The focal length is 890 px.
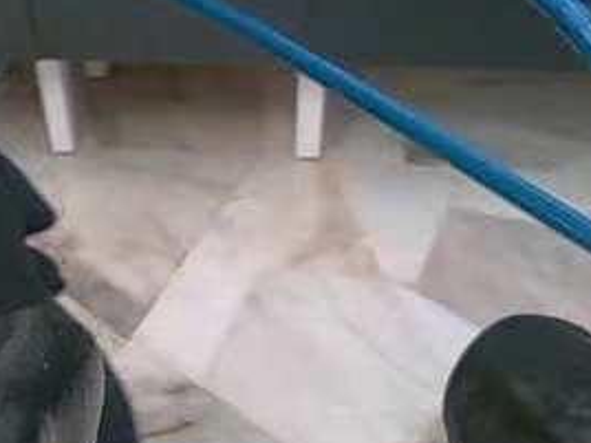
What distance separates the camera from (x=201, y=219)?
127.6 centimetres

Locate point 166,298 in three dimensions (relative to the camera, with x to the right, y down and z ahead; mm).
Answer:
(-168, 101, 1140)

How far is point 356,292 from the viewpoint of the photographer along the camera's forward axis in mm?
1152

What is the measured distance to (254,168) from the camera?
138.1 centimetres

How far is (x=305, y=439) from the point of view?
0.962 meters

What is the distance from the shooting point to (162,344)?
1.074 metres

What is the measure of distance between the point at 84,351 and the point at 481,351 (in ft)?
0.144

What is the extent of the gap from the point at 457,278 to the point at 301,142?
0.350 metres

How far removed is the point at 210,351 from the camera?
1.066 m

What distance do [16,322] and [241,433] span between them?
0.899 meters

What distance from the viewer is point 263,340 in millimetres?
1084

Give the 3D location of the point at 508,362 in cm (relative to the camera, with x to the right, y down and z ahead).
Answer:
(2.1, 1.4, 9.1)

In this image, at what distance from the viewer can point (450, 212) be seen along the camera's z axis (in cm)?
129.1

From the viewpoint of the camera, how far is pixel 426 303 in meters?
1.137

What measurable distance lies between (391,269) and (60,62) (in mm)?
569

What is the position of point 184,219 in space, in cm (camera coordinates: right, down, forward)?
(-16.0, -0.2, 127.5)
